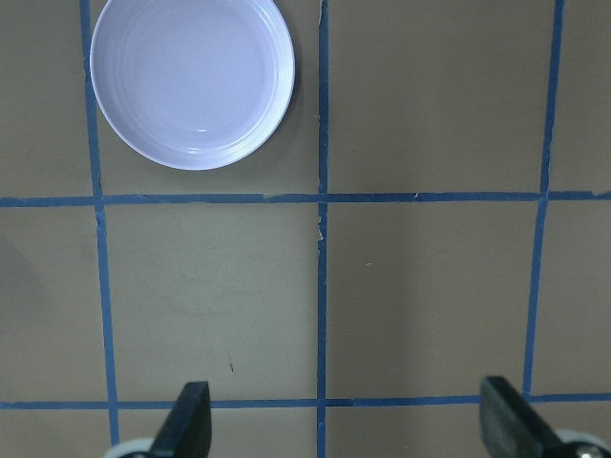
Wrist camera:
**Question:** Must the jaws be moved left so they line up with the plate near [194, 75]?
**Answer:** yes

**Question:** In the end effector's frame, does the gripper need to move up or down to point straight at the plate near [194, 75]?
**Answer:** Up.

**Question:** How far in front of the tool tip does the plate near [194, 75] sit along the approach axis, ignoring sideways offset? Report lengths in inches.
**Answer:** Approx. 12.6 in.

